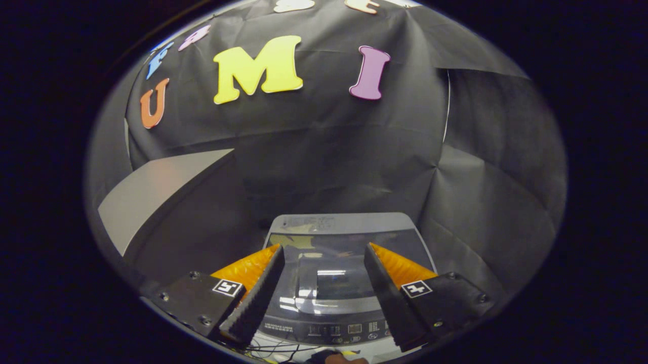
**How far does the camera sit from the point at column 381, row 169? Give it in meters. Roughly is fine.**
Around 0.75 m

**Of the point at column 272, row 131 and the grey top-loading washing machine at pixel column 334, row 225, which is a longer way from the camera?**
The point at column 272, row 131

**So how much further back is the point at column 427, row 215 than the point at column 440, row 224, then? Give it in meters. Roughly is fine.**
Around 0.09 m

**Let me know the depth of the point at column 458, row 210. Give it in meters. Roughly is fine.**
Around 0.50 m

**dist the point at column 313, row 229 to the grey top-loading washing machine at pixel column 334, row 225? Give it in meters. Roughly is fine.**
Around 0.05 m

